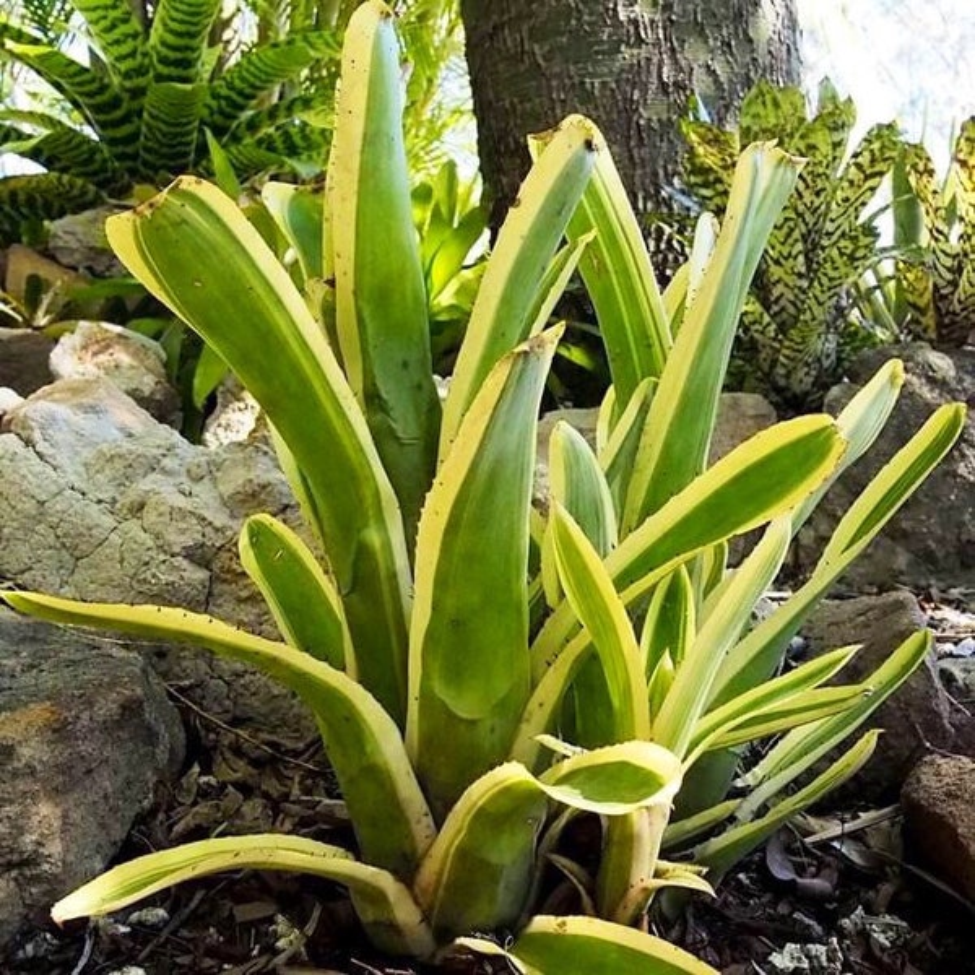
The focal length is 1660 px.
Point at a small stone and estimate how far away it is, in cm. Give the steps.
Pixel: (905, 706)
Edges: (862, 597), (896, 795)
Span in the image = √((896 − 862)² + (795 − 597)²) = 201 px
Actual span ≈ 17.9 cm
Depth = focal length × actual span ÷ span in the image = 1660 × 17.9 ÷ 201 = 147.8 cm
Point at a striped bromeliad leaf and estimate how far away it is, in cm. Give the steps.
Pixel: (291, 397)
Edges: (174, 187), (403, 709)
Span in the image = √((403 − 174)² + (709 − 187)²) = 570 px
Actual span ≈ 38.5 cm
Depth = focal length × actual span ÷ span in the image = 1660 × 38.5 ÷ 570 = 112.1 cm
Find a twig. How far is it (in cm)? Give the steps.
Pixel: (239, 733)
Edges: (166, 689), (320, 772)
Span in the image = √((320 − 166)² + (772 − 689)²) = 175 px
Actual span ≈ 15.1 cm
Depth = focal length × actual span ÷ span in the image = 1660 × 15.1 ÷ 175 = 143.2 cm
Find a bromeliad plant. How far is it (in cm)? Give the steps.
Pixel: (800, 238)
Edges: (793, 88), (810, 400)
Span in the image = √((810 − 793)² + (400 − 88)²) = 312 px
Actual span ≈ 37.9 cm
Depth = focal length × actual span ÷ span in the image = 1660 × 37.9 ÷ 312 = 201.6 cm
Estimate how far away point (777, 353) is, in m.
2.106
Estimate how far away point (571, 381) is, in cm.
232.9
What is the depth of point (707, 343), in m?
1.230
